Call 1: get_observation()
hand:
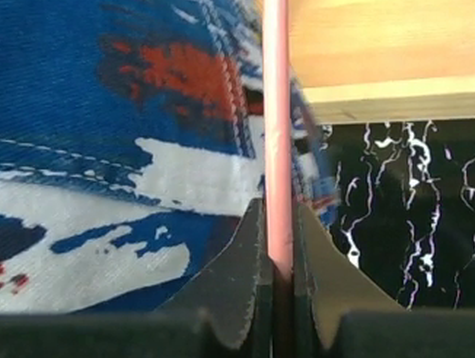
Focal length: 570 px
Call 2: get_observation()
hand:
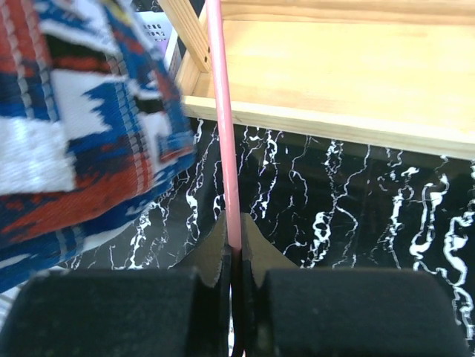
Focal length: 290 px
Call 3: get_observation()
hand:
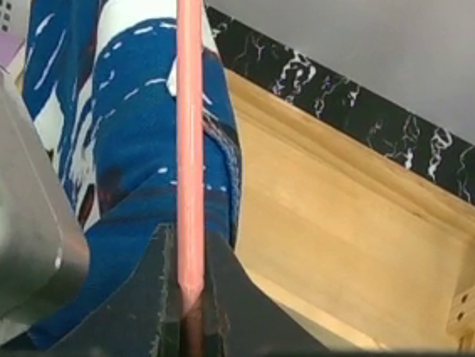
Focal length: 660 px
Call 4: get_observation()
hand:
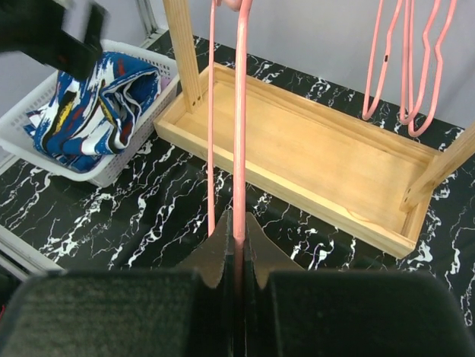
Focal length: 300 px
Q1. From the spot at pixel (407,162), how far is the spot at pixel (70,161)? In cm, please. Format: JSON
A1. {"estimate_cm": 70}

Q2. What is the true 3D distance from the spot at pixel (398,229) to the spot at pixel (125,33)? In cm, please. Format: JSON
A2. {"estimate_cm": 90}

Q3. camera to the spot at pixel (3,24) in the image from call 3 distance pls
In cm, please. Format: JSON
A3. {"estimate_cm": 68}

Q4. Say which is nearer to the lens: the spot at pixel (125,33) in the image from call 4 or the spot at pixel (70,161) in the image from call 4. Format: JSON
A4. {"estimate": "spot at pixel (70,161) in the image from call 4"}

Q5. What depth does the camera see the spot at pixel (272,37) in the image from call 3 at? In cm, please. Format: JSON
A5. {"estimate_cm": 90}

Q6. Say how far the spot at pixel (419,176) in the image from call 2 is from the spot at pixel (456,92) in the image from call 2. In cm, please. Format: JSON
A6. {"estimate_cm": 14}

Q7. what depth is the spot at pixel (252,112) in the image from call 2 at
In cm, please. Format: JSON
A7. {"estimate_cm": 46}

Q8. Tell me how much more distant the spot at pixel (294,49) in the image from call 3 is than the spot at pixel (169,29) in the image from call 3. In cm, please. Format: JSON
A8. {"estimate_cm": 66}

